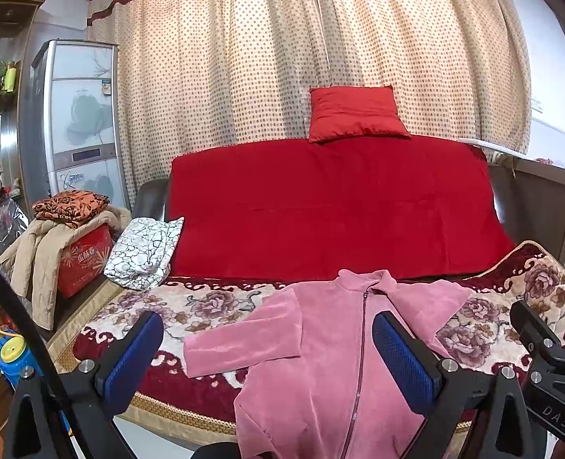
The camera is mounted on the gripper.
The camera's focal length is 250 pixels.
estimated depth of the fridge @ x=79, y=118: 32.9 inches.
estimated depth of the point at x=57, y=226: 21.6 inches.
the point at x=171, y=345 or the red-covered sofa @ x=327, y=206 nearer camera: The point at x=171, y=345.
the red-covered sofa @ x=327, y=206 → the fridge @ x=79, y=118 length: 50.6 inches.
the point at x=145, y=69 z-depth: 39.4 inches.
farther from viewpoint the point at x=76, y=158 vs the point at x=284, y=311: The point at x=76, y=158.
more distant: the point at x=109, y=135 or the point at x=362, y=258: The point at x=109, y=135.
